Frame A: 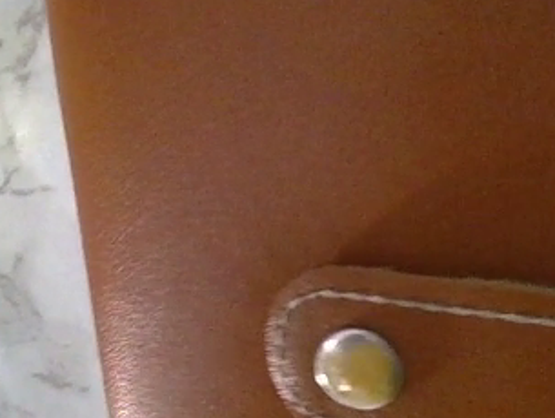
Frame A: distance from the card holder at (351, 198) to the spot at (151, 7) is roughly 3 centimeters
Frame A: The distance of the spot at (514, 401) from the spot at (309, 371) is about 2 centimeters.
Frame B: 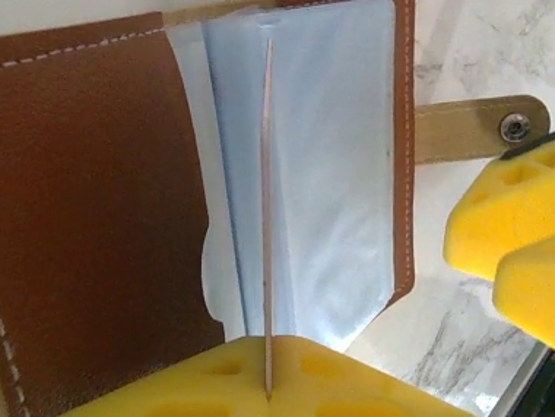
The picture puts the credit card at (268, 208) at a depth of 13 centimeters.
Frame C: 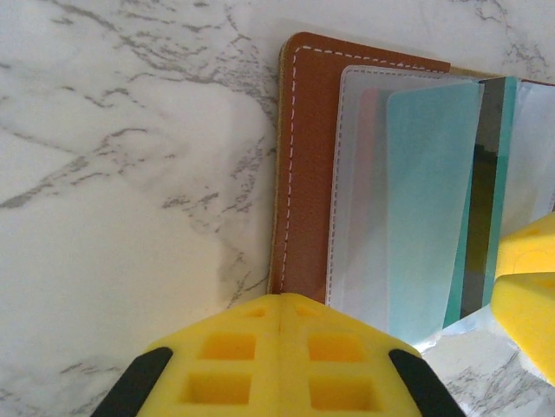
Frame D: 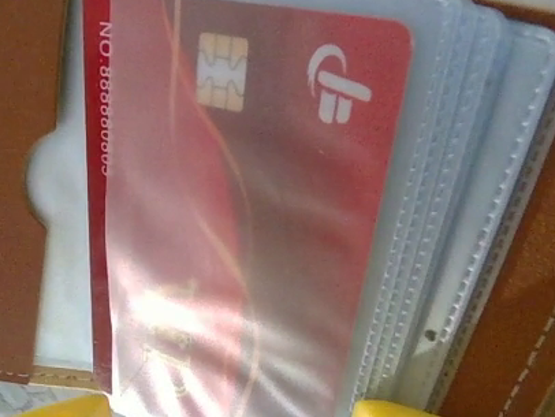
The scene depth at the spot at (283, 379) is 9 centimeters.
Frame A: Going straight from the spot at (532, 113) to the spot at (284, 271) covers 3 centimeters.
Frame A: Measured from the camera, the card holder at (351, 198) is 8 centimeters away.
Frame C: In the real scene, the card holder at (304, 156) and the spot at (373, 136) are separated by 2 centimeters, point to point.
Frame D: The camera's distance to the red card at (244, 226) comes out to 9 centimeters.
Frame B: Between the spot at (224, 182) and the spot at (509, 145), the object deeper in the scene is the spot at (509, 145).
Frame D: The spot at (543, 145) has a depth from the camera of 7 centimeters.
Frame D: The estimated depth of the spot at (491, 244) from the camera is 8 centimeters.
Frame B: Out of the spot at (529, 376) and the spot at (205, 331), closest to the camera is the spot at (205, 331).
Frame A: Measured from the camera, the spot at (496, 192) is 7 centimeters away.
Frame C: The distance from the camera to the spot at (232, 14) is 7 centimeters.
